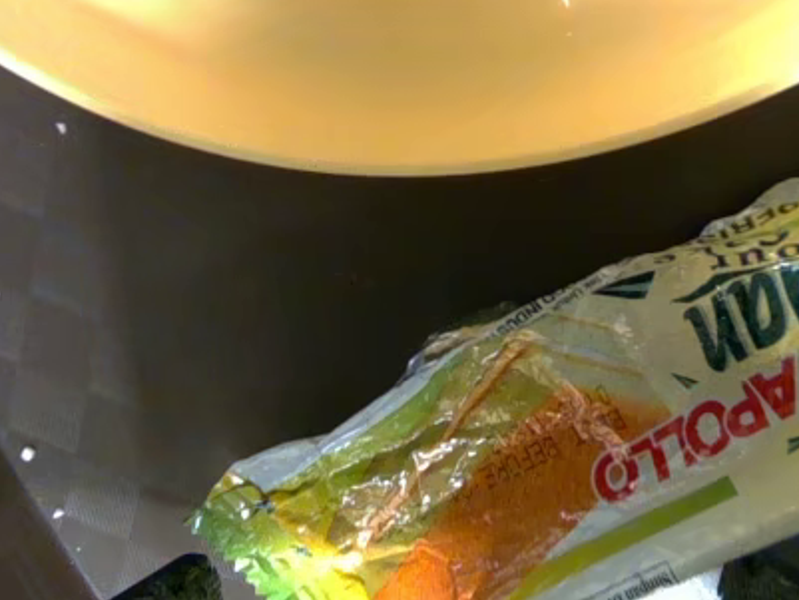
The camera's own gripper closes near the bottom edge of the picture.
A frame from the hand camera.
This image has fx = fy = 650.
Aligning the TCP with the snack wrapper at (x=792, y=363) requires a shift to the right.
